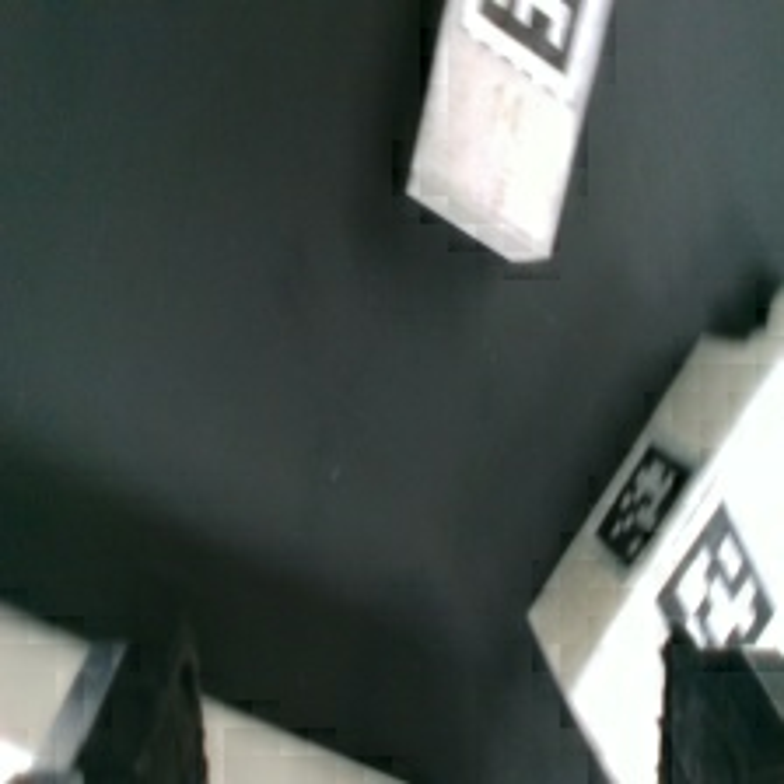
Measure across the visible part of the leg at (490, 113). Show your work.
True size ≈ 3.2 cm
Edge pixels: (425, 97), (578, 135)
Apparent size = sqrt((578 - 425)^2 + (135 - 97)^2) = 158 px
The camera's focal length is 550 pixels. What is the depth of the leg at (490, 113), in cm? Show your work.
Depth = focal length * true size / apparent size = 550 * 3.2 / 158 = 11.1 cm
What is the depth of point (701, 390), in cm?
13.7
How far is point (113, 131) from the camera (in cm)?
14.0
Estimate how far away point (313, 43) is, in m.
0.140
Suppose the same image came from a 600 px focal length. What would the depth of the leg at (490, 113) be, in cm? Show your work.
Depth = focal length * true size / apparent size = 600 * 3.2 / 158 = 12.2 cm
